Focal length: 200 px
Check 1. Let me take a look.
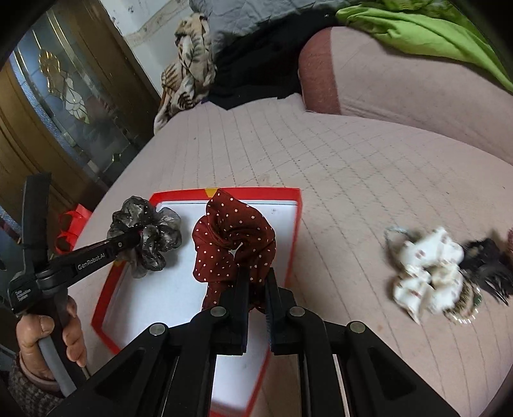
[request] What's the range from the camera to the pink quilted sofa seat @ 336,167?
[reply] about 10.3 inches
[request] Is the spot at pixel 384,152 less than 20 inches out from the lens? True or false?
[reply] true
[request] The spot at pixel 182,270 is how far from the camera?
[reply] about 9.2 inches
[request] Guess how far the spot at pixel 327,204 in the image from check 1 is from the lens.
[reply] about 9.1 inches
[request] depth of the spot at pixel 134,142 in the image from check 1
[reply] about 34.0 inches
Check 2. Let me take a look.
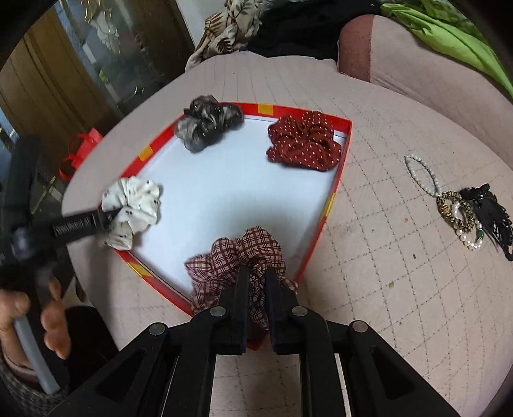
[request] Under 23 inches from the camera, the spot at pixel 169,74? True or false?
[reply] false
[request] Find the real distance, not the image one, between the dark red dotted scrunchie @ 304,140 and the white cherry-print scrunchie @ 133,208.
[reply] about 7.8 inches
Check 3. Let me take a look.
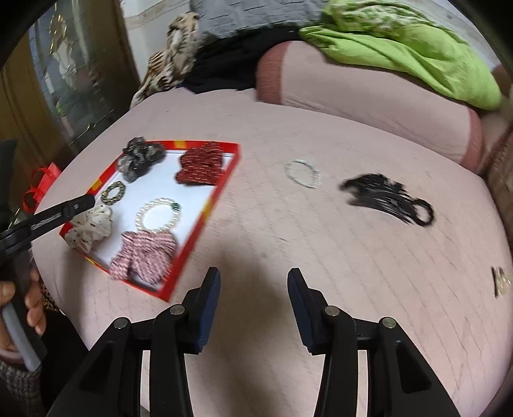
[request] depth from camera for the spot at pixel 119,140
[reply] about 17.9 inches
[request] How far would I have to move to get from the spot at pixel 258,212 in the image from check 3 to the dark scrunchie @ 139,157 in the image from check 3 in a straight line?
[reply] about 9.2 inches
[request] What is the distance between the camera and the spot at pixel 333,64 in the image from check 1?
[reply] about 11.3 inches
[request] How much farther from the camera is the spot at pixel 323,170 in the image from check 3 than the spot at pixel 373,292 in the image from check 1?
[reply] 5.9 inches
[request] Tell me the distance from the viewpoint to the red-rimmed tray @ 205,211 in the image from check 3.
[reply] about 9.3 inches
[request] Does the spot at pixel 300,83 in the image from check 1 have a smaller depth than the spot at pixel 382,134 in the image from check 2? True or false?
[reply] false
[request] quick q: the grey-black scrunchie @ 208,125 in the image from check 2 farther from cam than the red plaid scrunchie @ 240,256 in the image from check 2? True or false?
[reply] true
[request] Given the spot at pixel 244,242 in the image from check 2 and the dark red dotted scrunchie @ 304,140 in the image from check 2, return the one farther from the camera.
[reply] the dark red dotted scrunchie @ 304,140 in the image from check 2
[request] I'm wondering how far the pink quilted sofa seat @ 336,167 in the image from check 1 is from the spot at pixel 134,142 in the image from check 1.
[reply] about 40.7 inches
